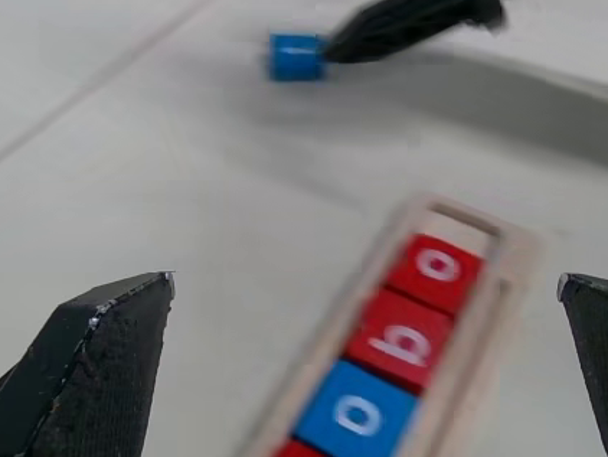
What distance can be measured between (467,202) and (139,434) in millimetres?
207

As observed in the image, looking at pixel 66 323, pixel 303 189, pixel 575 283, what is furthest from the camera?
pixel 303 189

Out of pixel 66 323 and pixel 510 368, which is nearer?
pixel 66 323

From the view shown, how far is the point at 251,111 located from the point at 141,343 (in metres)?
0.226

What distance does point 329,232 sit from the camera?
24.5 centimetres

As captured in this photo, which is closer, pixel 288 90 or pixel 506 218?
pixel 506 218

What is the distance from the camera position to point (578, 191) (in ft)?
0.875

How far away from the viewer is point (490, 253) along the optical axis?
239mm

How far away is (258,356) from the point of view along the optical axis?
0.203m

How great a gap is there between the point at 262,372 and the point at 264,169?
4.20 inches

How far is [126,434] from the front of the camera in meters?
0.079

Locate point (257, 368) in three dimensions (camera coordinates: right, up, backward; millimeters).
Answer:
(-17, -49, -200)

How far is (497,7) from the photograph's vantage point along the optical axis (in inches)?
10.11

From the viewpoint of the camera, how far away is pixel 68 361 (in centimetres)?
6.6

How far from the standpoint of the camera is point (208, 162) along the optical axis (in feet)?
0.899

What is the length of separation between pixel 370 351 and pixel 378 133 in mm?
128

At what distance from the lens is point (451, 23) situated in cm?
26.6

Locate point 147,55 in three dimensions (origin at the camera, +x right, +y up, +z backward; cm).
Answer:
(-9.0, 9.9, -33.1)

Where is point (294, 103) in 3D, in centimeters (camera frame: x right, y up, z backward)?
(-0.5, 6.6, -30.5)

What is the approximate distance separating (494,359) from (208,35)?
250 millimetres

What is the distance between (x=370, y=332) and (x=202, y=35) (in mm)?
222

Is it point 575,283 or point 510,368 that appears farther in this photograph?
point 510,368

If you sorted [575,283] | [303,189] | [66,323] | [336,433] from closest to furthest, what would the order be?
[66,323] → [575,283] → [336,433] → [303,189]
